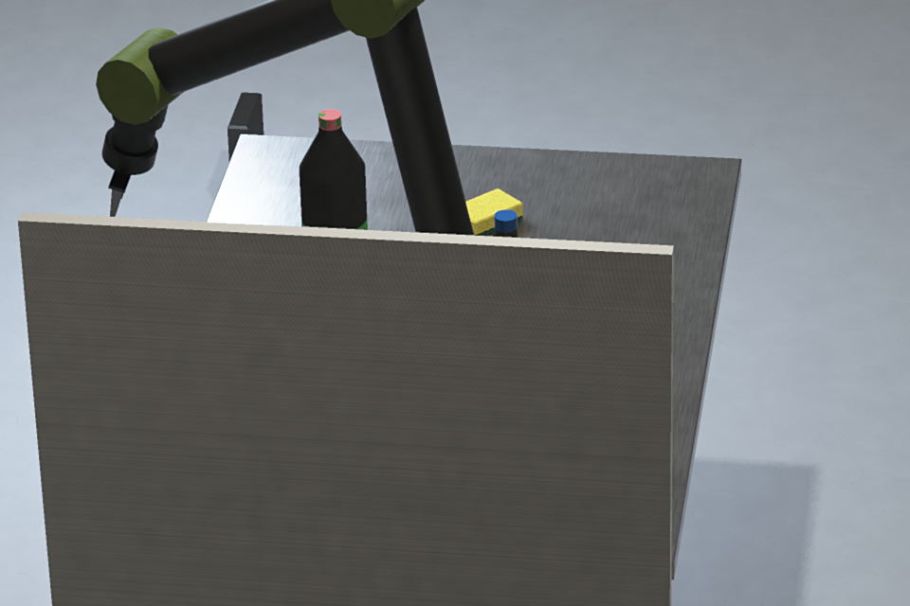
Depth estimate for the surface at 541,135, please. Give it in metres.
~7.37 m

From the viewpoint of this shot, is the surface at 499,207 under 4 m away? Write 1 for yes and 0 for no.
0

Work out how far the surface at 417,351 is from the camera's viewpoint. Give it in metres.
~4.72 m

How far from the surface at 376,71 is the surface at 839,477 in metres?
~1.57 m

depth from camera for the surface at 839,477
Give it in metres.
~6.40 m

